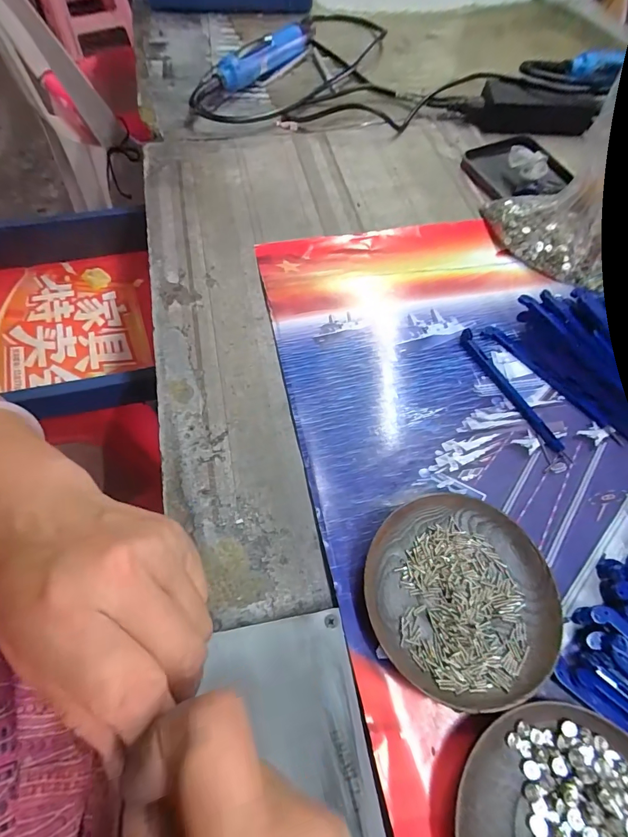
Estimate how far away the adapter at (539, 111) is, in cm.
50.0
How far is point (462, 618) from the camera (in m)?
0.24
